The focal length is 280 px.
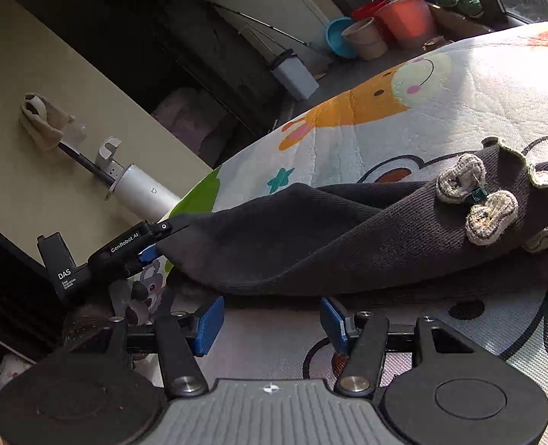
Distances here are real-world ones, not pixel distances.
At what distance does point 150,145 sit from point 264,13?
5.726 ft

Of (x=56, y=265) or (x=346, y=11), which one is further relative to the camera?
(x=346, y=11)

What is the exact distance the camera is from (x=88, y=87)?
893 millimetres

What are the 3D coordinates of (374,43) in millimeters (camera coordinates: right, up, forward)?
(693, 1246, 1611)

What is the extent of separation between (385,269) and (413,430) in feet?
0.44

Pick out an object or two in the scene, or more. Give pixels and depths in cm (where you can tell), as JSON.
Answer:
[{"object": "cartoon play mat", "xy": [401, 127], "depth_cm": 29.0}, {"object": "dark grey knit garment", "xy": [344, 237]}, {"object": "crocheted bow", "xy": [476, 207]}, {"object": "white cylinder", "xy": [142, 192], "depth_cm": 78.8}]

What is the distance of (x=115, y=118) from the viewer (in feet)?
3.21

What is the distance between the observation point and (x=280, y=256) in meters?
0.26

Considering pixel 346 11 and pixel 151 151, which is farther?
pixel 346 11

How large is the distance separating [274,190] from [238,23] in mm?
2384

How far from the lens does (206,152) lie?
226.8cm

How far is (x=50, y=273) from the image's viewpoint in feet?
0.83

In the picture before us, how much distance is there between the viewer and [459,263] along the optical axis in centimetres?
13.7

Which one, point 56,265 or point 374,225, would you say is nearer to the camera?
point 374,225

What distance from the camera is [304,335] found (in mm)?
211

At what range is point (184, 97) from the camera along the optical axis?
220.8cm

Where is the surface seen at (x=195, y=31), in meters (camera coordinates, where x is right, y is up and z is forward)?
(-0.688, 1.717, 2.060)

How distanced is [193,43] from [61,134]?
60.52 inches
